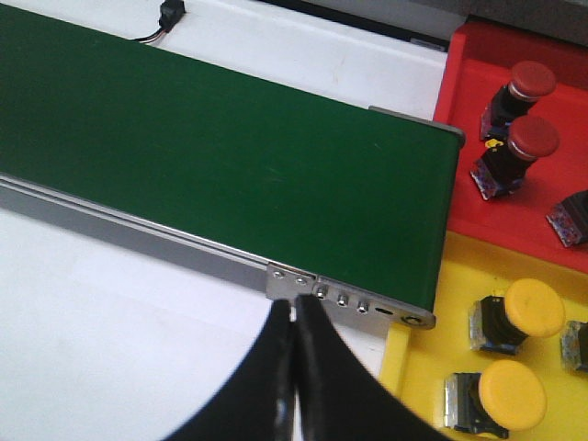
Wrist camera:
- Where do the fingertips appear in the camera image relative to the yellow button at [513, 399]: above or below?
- Above.
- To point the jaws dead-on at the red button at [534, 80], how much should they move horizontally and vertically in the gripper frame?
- Right: 19.6 centimeters and up: 3.9 centimeters.
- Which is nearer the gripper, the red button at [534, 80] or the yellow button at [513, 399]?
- The yellow button.
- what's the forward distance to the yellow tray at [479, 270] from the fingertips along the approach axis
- Approximately 23.7 centimeters.
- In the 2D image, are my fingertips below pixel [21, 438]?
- No.
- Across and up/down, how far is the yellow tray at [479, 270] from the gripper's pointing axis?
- Right: 15.0 centimeters and down: 10.7 centimeters.
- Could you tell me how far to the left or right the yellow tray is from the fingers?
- Right: 15.0 centimeters.
